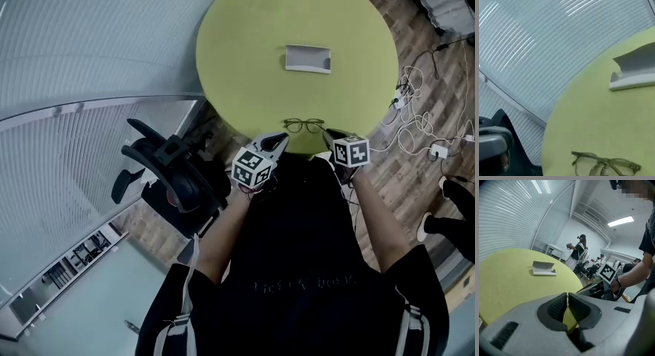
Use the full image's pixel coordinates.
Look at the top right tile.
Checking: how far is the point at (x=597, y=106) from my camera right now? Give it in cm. 30.6 cm.
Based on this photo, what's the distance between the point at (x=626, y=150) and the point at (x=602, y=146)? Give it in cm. 5.4 cm.
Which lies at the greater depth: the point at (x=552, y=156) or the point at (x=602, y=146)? The point at (x=552, y=156).
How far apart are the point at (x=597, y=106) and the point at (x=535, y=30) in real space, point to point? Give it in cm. 58.3 cm.
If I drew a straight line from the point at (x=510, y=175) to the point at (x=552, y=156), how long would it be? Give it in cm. 40.0 cm.
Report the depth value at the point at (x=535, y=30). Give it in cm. 67.5 cm.
